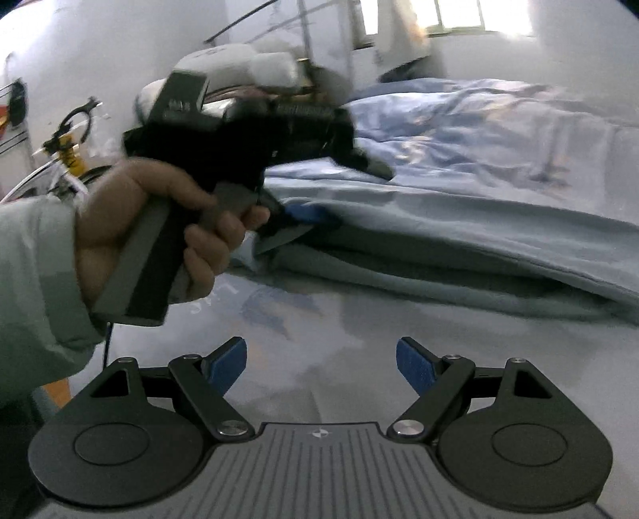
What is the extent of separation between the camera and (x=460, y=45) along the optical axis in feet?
2.924

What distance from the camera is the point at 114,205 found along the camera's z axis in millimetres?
145

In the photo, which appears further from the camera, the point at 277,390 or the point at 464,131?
the point at 464,131

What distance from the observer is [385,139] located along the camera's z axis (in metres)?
0.862

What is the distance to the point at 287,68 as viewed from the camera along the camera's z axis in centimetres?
103.6

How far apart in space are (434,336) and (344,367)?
77mm

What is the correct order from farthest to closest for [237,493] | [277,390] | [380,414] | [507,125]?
[507,125], [277,390], [380,414], [237,493]

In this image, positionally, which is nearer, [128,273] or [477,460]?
[477,460]

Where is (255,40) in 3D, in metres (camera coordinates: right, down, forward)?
(-0.430, -1.563, 1.548)

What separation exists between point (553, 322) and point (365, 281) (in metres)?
0.188

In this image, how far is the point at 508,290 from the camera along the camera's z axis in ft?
0.746

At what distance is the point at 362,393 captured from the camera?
18.8 centimetres

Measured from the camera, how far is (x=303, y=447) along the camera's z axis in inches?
2.02

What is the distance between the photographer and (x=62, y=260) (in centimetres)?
12.9

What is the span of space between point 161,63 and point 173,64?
0.085m

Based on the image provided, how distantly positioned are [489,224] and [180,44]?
2.247 m

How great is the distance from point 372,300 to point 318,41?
168.7cm

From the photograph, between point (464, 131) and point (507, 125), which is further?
point (464, 131)

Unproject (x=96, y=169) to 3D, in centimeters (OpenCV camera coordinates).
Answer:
(-112.0, -50.9, 113.5)

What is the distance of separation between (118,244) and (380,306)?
0.216 metres

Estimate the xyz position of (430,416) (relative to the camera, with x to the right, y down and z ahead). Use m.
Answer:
(0.026, 0.034, 0.061)

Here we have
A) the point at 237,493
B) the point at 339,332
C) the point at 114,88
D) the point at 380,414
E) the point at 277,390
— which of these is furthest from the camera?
the point at 114,88

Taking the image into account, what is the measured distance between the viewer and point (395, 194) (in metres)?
0.445
